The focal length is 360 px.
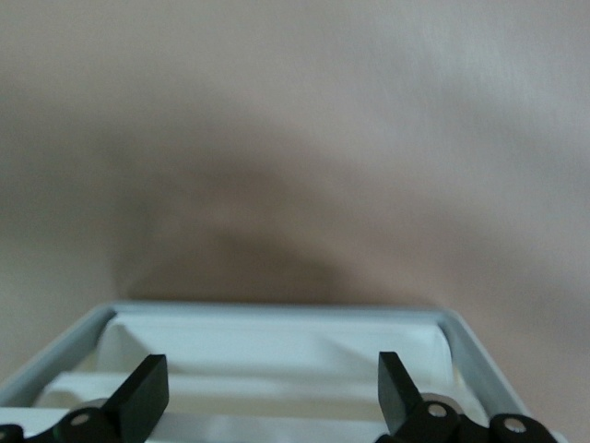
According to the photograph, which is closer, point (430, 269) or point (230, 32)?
point (230, 32)

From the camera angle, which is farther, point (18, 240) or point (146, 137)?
point (18, 240)

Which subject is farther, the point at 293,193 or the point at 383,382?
the point at 293,193

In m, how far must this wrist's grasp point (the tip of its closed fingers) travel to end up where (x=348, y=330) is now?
0.110

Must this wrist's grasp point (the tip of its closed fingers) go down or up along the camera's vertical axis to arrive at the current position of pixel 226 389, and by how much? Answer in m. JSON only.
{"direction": "down", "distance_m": 0.031}

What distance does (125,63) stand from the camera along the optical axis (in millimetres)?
239

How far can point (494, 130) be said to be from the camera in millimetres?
232

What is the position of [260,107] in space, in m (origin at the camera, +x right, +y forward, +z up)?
(-0.025, 0.241, 0.080)

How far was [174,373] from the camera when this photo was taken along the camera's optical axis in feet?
0.911

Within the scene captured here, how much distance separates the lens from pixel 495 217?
250mm

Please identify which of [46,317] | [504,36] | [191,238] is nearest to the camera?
[504,36]

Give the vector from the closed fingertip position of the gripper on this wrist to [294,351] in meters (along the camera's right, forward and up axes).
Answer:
(0.008, 0.104, -0.032)

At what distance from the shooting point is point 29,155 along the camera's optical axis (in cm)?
26.7

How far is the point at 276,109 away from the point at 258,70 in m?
0.027

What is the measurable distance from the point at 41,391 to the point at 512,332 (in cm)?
32.6

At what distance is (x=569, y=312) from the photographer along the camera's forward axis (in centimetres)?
26.7

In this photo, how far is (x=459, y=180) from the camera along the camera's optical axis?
0.244 m

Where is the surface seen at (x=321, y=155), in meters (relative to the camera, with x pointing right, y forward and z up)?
(0.016, 0.247, 0.048)

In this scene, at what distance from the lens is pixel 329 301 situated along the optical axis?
11.10 inches

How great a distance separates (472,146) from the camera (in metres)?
0.236

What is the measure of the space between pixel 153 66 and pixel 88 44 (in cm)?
4.6

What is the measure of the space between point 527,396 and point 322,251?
211mm

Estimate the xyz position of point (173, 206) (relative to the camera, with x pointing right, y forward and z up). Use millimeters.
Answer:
(-94, 269, 15)

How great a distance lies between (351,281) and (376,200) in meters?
0.066

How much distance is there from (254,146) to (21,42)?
0.172 m

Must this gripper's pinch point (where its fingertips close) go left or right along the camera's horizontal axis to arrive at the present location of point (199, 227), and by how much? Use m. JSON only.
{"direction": "left", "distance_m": 0.065}

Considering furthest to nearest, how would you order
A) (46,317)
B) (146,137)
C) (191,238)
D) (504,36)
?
(46,317)
(191,238)
(146,137)
(504,36)
